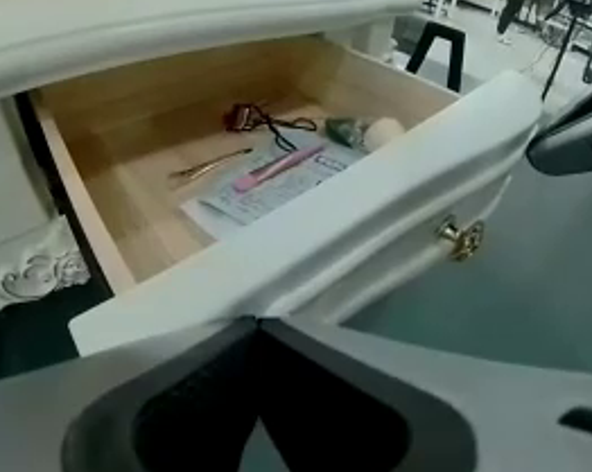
Depth to the point at (x=111, y=376), please. Report lengths in cm. Tell me briefly. Answer: Its depth is about 7.3 centimetres.
Depth to the point at (x=242, y=147), please. Report lengths in cm. Tell me briefly. Answer: Its depth is about 31.7 centimetres.
Depth to the point at (x=380, y=231), please. Report lengths in cm. Tell me briefly. Answer: Its depth is about 15.2 centimetres.
Depth to the point at (x=138, y=93), please. Report lengths in cm. Tell me briefly. Answer: Its depth is about 30.3 centimetres.
Depth to the point at (x=315, y=39), please. Report lengths in cm. Tell me briefly. Answer: Its depth is about 35.1 centimetres.
Depth to the point at (x=317, y=165), please. Report lengths in cm. Tell me briefly. Answer: Its depth is about 30.7 centimetres.
how far apart the point at (x=317, y=165) and the point at (x=394, y=14)
Report lengths in cm. Tell me briefly. Answer: ~23.5 centimetres
From the camera, how far is the point at (x=394, y=14)? Report lengths in cm. Tell me briefly. Answer: Approximately 35.7 centimetres.
